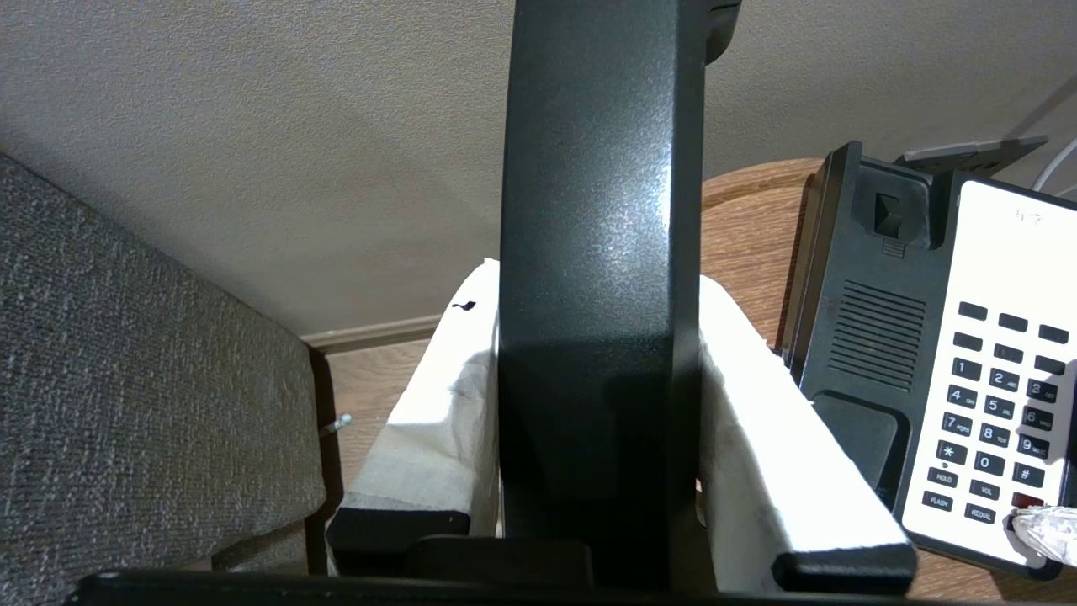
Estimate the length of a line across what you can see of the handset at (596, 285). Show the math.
True size ≈ 3.3 cm
Endpoints: (502, 277), (698, 295)
Size in pixels = √((698 - 502)² + (295 - 277)²) = 197 px
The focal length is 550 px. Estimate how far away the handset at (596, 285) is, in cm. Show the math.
Distance = focal length · true size / size in pixels = 550 · 3.3 / 197 = 9.2 cm
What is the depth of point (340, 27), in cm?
31.2
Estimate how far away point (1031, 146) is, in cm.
59.9
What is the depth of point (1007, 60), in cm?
44.9
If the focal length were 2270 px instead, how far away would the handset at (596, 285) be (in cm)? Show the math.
Distance = focal length · true size / size in pixels = 2270 · 3.3 / 197 = 38.0 cm
